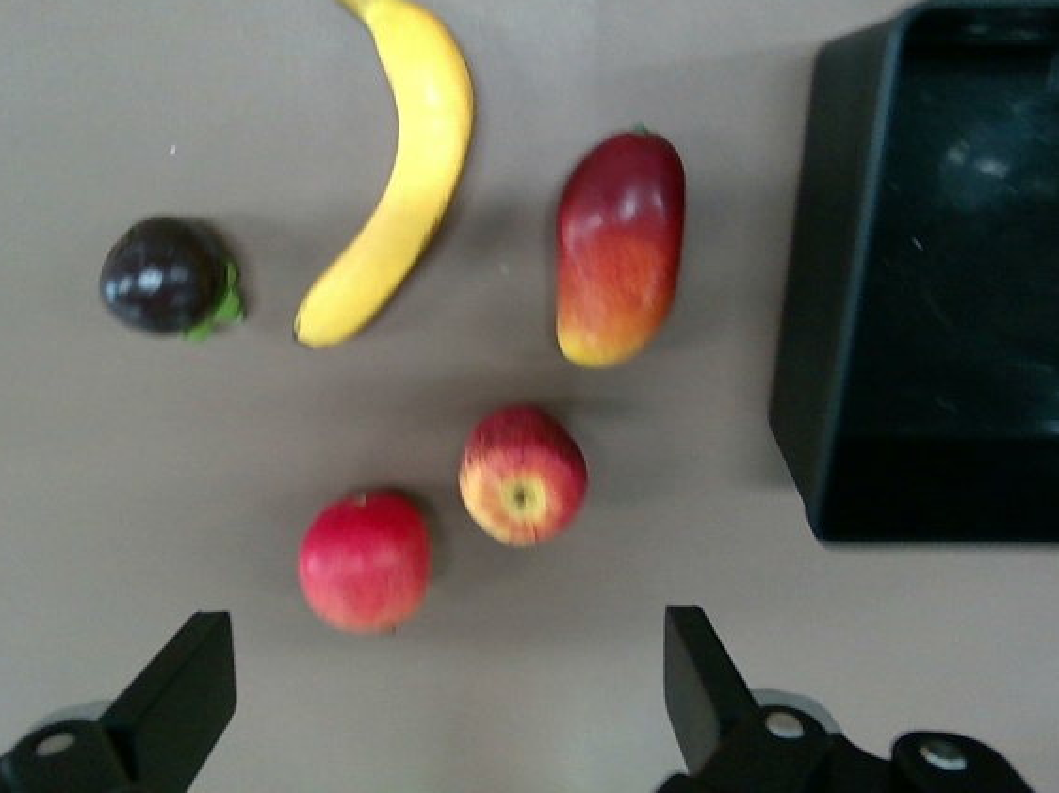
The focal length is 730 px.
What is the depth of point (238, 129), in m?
0.381
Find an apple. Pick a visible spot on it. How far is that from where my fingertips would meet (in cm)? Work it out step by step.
Where the fingertips would meet: at (453, 625), depth ~ 16.4 cm
Apple: at (521, 464), depth ~ 38.4 cm
Forward = object depth - fingertip depth = 38.4 - 16.4 = 22.0 cm
Right of the fingertips ~ 2.2 cm
Down from the fingertips ~ -0.2 cm
Straight-line distance = sqrt(forward**2 + right**2 + down**2) = sqrt(22.0**2 + 2.2**2 + (-0.2)**2) = 22.1 cm
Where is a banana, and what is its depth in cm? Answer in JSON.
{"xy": [415, 48], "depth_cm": 33.7}
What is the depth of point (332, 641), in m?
0.502
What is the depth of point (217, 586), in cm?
48.8
